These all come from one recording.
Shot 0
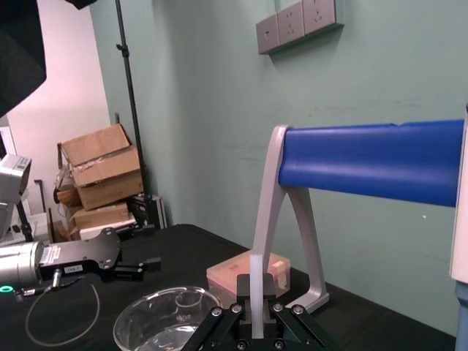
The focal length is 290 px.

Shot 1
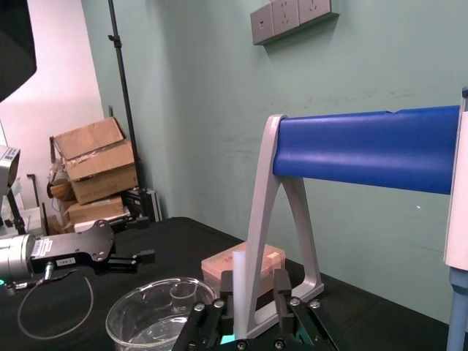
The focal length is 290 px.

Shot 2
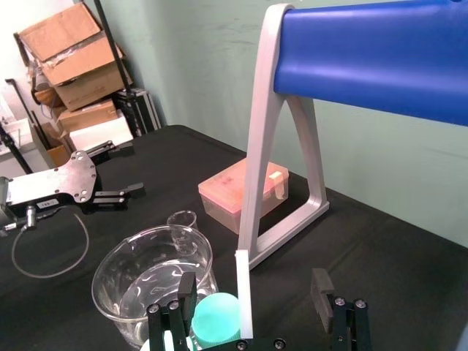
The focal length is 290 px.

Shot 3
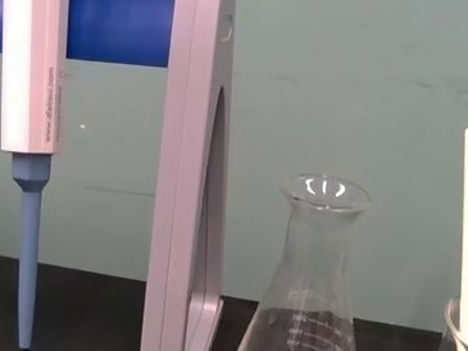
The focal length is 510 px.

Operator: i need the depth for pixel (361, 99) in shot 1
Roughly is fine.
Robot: 0.6 meters
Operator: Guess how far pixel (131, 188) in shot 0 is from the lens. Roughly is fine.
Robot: 1.8 meters
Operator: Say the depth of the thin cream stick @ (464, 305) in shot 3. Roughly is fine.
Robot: 0.3 meters
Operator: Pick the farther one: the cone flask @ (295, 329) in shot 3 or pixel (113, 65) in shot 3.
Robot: pixel (113, 65) in shot 3
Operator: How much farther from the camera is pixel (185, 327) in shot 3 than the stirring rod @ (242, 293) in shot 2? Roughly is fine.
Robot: 0.1 meters
